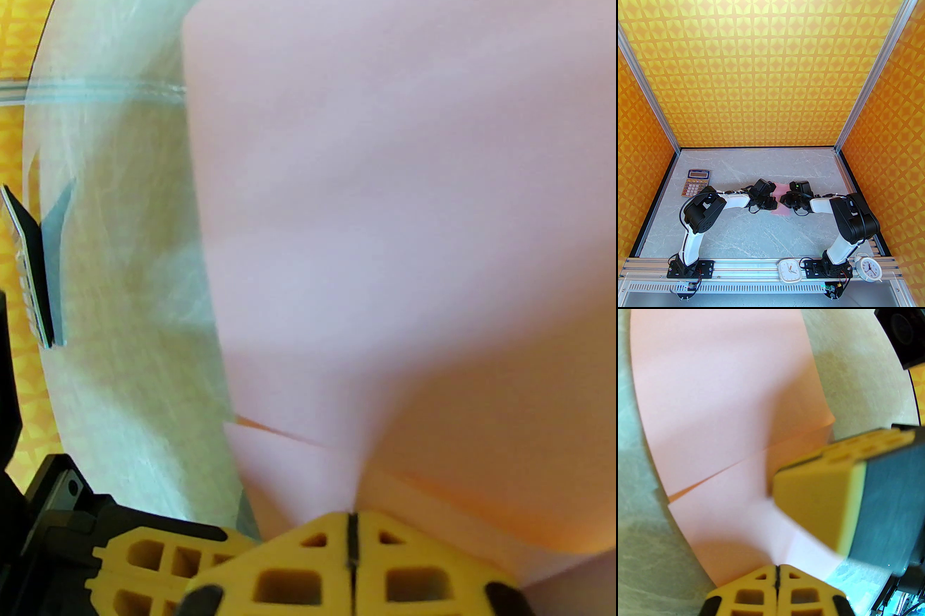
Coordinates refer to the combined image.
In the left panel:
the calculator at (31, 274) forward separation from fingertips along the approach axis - 29.2 cm
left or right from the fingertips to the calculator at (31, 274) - left
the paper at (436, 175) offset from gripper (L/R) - right 1.1 cm
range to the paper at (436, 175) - 6.9 cm
